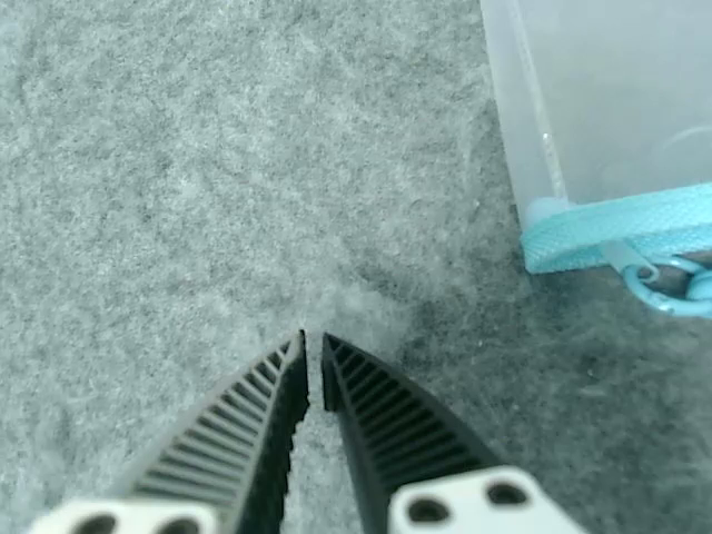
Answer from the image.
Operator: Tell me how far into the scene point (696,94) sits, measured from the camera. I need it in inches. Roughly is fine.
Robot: 6 in.
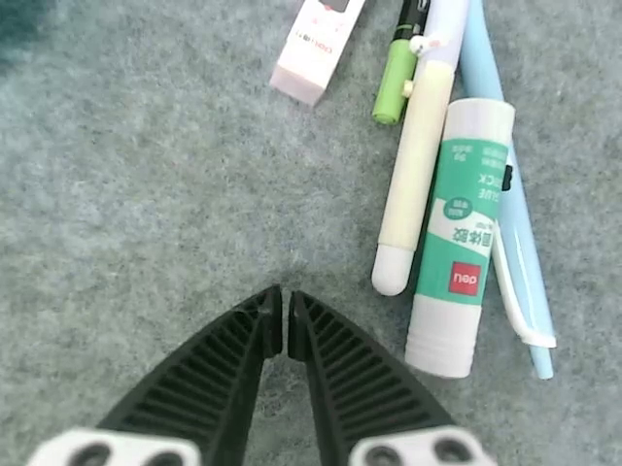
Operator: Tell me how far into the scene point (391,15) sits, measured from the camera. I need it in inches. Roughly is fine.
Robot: 6 in.
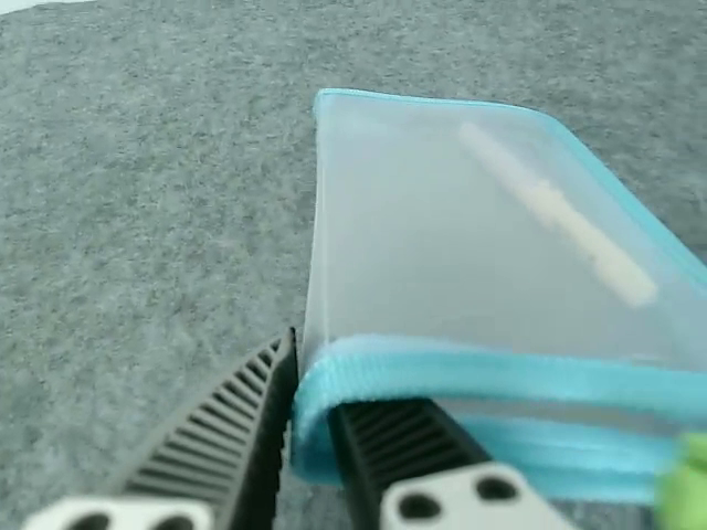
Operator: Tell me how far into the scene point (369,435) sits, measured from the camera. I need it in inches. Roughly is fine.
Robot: 3 in.
